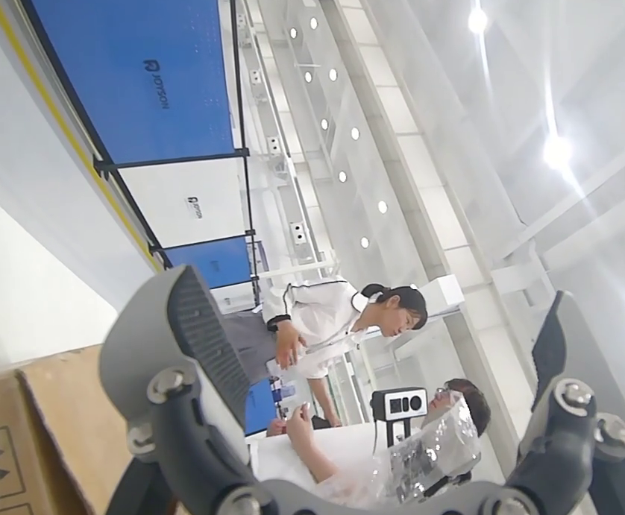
I want to know how far the surface at (353,256) is from the camera. In metres, please. Round it. around 7.3 meters
Say the depth of the surface at (83,130). In metres, please. Round it. around 2.8 meters
What's the distance to the surface at (127,81) from the camera position, in metres? Round it. around 2.5 meters
how far the surface at (182,77) from the surface at (155,425)
In metres, please. Round it. around 2.8 meters
Which object lies further away from the lens, the surface at (155,425) or the surface at (209,270)? the surface at (209,270)
